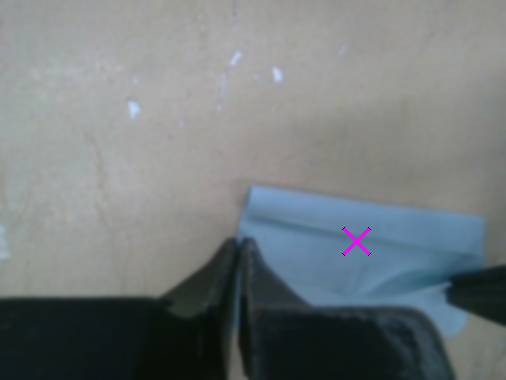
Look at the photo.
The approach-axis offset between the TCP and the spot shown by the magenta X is 0.8 centimeters.
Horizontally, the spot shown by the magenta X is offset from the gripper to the right.
